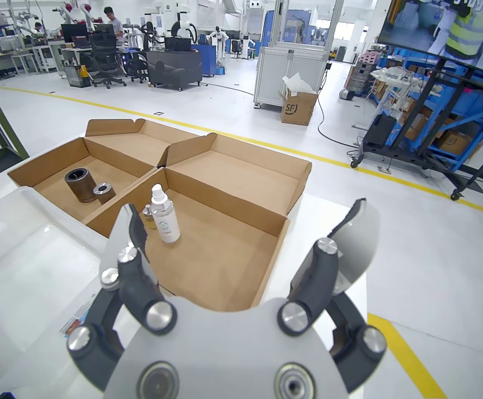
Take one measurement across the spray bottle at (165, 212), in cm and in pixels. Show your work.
Real span ≈ 4.0 cm
Edge pixels: (152, 217), (174, 210)
Apparent span = √((174 - 152)² + (217 - 210)²) = 23 px
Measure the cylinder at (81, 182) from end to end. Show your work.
Real span ≈ 8.6 cm
Edge pixels: (73, 169), (92, 201)
Apparent span = √((92 - 73)² + (201 - 169)²) = 37 px
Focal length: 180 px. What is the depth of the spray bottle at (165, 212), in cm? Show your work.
Depth = focal length × real span / apparent span = 180 × 4.0 / 23 = 31.3 cm
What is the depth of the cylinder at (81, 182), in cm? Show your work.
Depth = focal length × real span / apparent span = 180 × 8.6 / 37 = 41.8 cm
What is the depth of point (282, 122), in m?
2.554
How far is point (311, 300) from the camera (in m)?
0.066
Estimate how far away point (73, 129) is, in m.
2.104
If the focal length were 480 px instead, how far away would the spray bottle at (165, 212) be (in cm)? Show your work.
Depth = focal length × real span / apparent span = 480 × 4.0 / 23 = 83.5 cm
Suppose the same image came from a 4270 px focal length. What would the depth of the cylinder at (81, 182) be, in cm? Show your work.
Depth = focal length × real span / apparent span = 4270 × 8.6 / 37 = 992.5 cm
